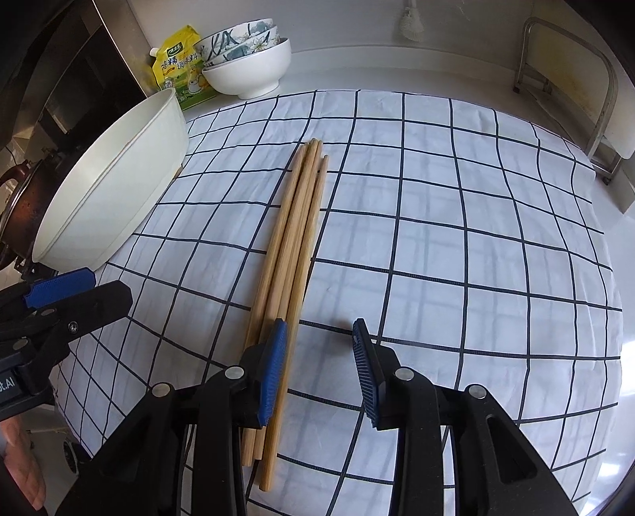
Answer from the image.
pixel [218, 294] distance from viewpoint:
15 cm
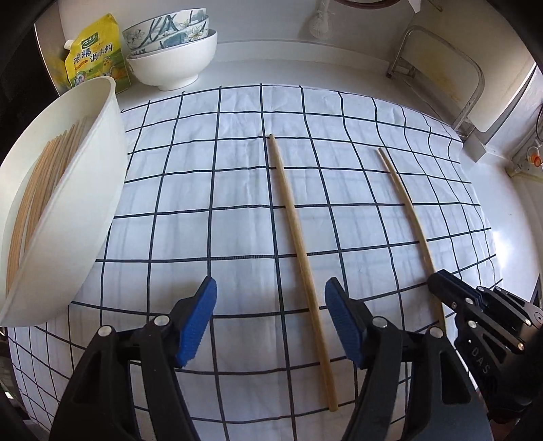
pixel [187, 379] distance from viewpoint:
10 cm
